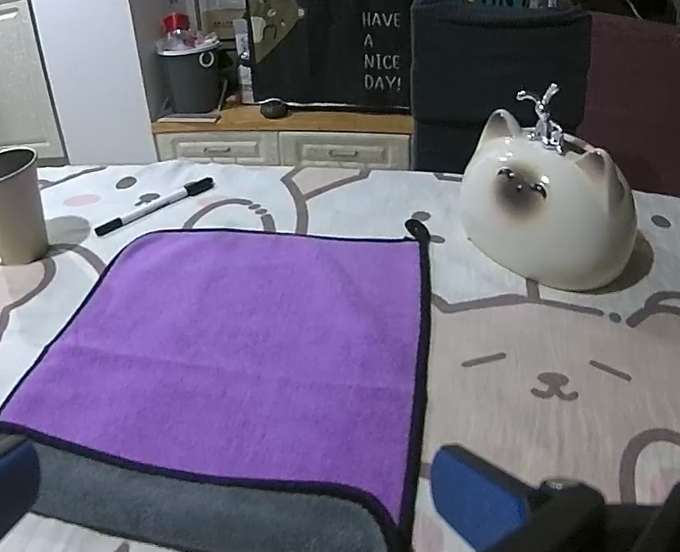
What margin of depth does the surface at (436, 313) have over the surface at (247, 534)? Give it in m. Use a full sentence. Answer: In this image, the surface at (436, 313) is behind the surface at (247, 534) by roughly 0.18 m.
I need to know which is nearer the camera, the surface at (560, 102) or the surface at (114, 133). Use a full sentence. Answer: Of the surface at (560, 102) and the surface at (114, 133), the lower depth value goes to the surface at (560, 102).
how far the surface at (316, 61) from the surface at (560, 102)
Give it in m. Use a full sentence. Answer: The estimated distance from the surface at (560, 102) to the surface at (316, 61) is 1.18 m.
